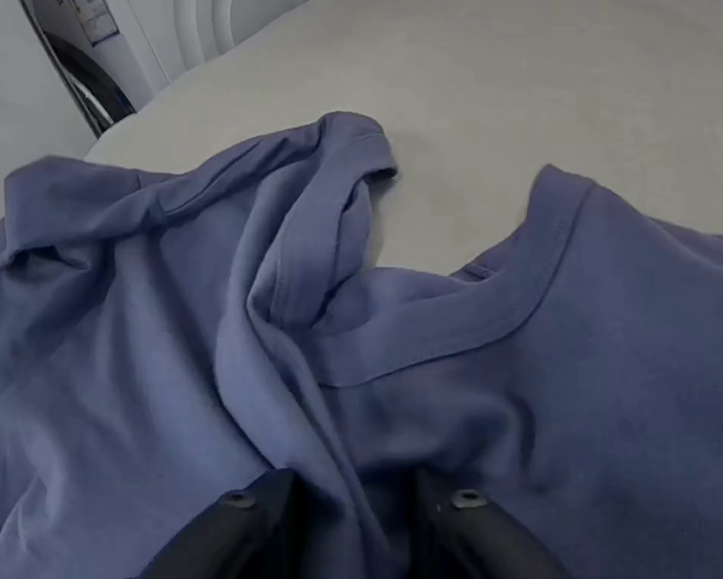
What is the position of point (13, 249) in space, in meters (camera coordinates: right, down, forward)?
(-0.164, -0.019, 0.159)

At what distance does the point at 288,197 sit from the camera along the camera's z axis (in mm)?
179

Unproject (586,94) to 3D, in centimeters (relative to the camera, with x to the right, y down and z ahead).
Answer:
(12.9, -11.2, 20.9)

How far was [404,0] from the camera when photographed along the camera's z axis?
41.7 centimetres

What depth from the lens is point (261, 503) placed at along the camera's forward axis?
0.282 ft

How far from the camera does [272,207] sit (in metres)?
0.174

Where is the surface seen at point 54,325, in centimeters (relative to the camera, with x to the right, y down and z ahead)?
(-13.9, 1.6, 16.2)

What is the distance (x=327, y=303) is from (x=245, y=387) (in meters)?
0.043

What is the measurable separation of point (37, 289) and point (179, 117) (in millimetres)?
213

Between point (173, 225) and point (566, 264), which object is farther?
point (173, 225)

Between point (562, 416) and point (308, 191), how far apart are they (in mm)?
126

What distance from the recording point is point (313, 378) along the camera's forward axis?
0.126m

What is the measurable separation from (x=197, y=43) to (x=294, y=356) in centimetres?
60.9

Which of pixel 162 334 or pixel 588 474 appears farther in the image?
pixel 162 334

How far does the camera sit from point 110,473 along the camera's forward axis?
0.121 meters

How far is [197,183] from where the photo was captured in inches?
7.49

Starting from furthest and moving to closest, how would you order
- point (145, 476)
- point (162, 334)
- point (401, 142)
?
1. point (401, 142)
2. point (162, 334)
3. point (145, 476)

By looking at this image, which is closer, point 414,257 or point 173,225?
point 414,257

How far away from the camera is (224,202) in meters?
0.194

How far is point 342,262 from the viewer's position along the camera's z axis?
0.157 m

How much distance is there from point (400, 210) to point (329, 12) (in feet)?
1.347

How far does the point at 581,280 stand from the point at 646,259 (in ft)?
0.077

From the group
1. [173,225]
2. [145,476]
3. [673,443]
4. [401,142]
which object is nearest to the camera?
[673,443]
